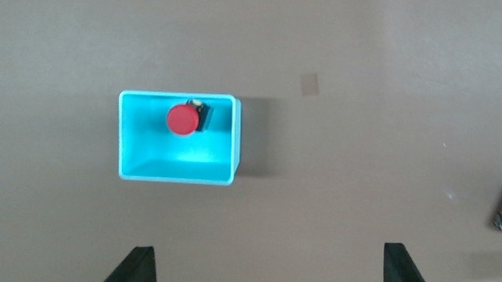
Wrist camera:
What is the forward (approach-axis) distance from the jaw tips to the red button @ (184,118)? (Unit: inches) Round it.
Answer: That'd be 12 inches.
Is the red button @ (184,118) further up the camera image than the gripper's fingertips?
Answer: Yes.
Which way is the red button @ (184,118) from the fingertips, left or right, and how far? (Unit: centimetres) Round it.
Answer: Maybe 12 centimetres left.
